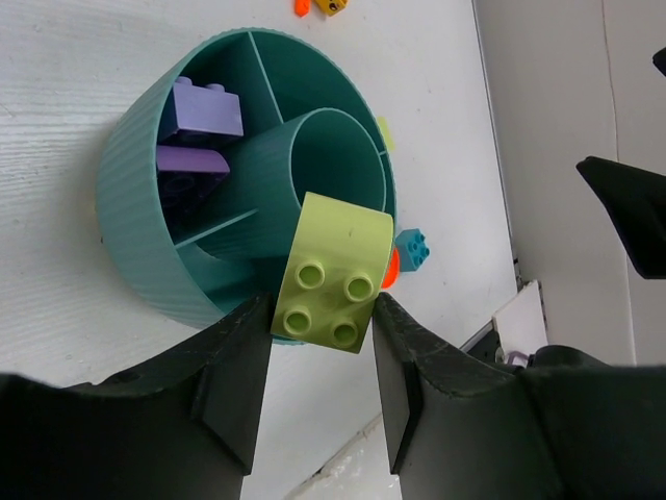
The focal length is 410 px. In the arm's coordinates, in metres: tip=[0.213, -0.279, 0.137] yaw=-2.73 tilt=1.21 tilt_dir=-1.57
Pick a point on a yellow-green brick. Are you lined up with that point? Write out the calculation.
Yellow-green brick: at (327, 281)
Spot straight below the gripper: (320, 300)
Offset right in the image ≈ -0.010 m
Offset up in the image ≈ 0.005 m
Image right, in the arm's axes = (cos(yaw), sin(yaw)) = (cos(-2.73), sin(-2.73)) = (-0.916, -0.400)
Image up, in the arm's axes = (-sin(yaw), cos(yaw)) = (0.400, -0.916)
Move = offset right × image right + offset up × image up = -0.010 × (-0.916, -0.400) + 0.005 × (0.400, -0.916) = (0.011, -0.001) m
Target = tip + move = (0.213, -0.279) + (0.011, -0.001) = (0.224, -0.280) m
Length of the move = √(0.011² + (-0.001)²) = 0.011 m
Lined up (within 0.02 m)? 0.011 < 0.02, so yes
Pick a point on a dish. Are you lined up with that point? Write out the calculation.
Dish: at (135, 208)
Spot straight below the gripper: (320, 300)
Offset right in the image ≈ -0.048 m
Offset up in the image ≈ 0.035 m
Image right, in the arm's axes = (cos(yaw), sin(yaw)) = (cos(-2.73), sin(-2.73)) = (-0.916, -0.400)
Image up, in the arm's axes = (-sin(yaw), cos(yaw)) = (0.400, -0.916)
Move = offset right × image right + offset up × image up = -0.048 × (-0.916, -0.400) + 0.035 × (0.400, -0.916) = (0.058, -0.013) m
Target = tip + move = (0.213, -0.279) + (0.058, -0.013) = (0.271, -0.292) m
Length of the move = √(0.058² + (-0.013)²) = 0.059 m
Lined up (within 0.02 m)? 0.059 ≥ 0.02, so no
